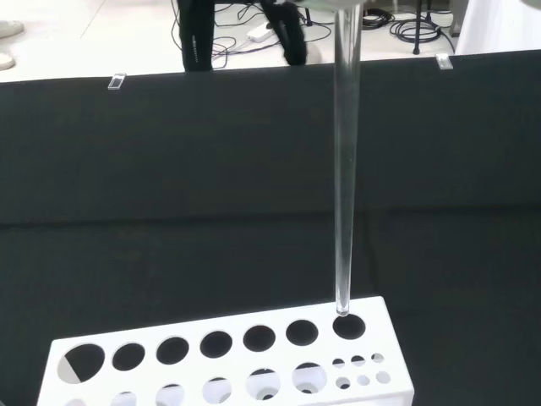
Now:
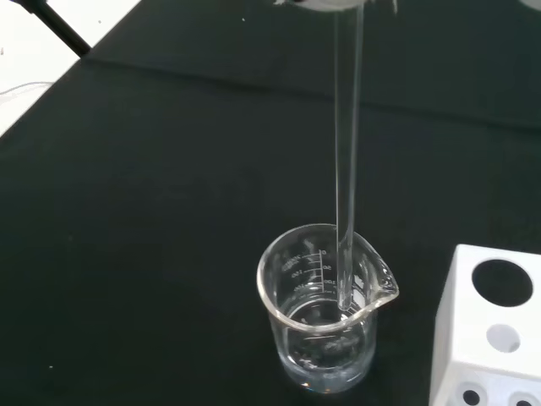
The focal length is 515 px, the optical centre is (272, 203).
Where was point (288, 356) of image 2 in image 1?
out of view
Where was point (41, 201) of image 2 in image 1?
out of view
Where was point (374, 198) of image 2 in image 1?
[43, 309]
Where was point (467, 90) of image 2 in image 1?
[133, 195]
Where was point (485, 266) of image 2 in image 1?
[72, 353]
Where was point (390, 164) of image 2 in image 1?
[62, 274]
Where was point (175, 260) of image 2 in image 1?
out of view
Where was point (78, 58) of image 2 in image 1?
out of view
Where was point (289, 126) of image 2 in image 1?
out of view
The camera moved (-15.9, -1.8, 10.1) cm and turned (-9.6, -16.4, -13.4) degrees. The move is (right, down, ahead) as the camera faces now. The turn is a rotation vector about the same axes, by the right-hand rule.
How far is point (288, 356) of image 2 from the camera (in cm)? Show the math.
Match in image 1: out of view, so can't triangulate
Depth by eye ≈ 30.6 cm
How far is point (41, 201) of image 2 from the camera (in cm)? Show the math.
Match in image 1: out of view, so can't triangulate
Depth by eye ≈ 46.7 cm
